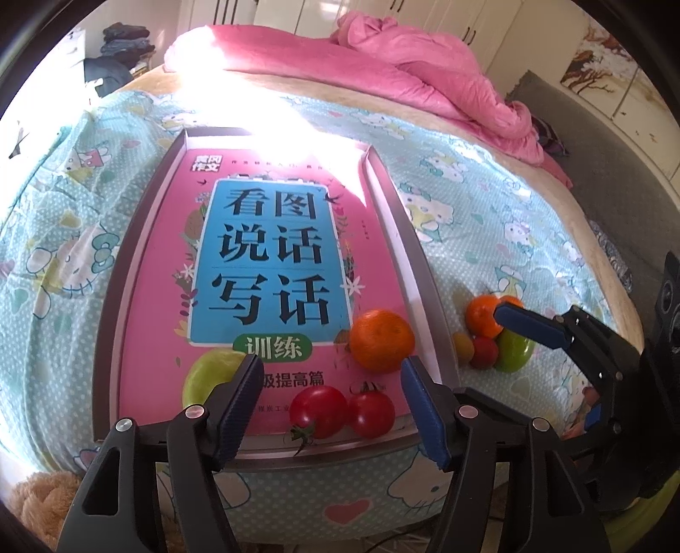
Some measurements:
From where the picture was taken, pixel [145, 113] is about 10 in away.
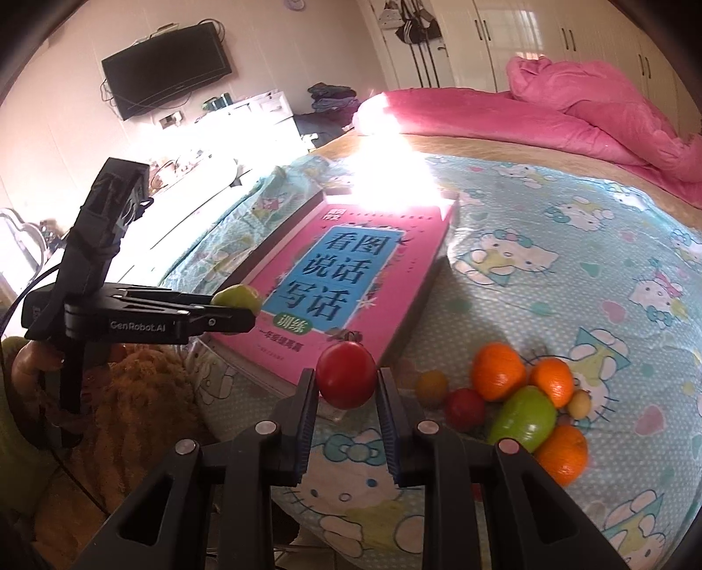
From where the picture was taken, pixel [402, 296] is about 10 in away.
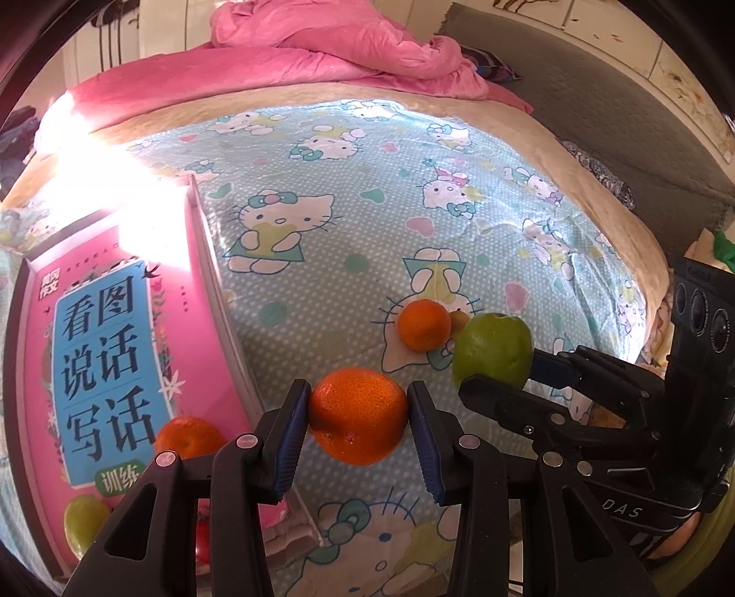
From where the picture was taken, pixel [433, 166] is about 14 in away.
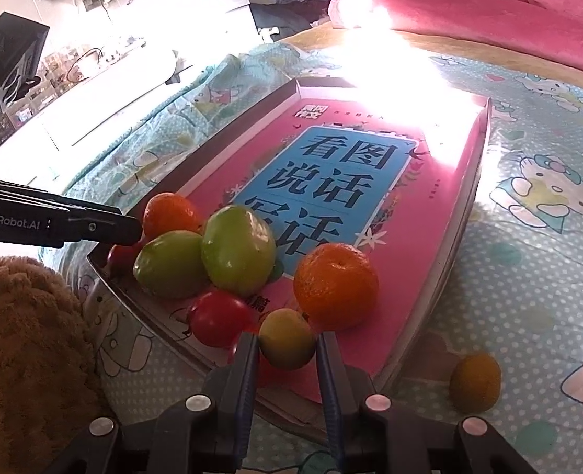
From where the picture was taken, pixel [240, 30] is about 52 in away.
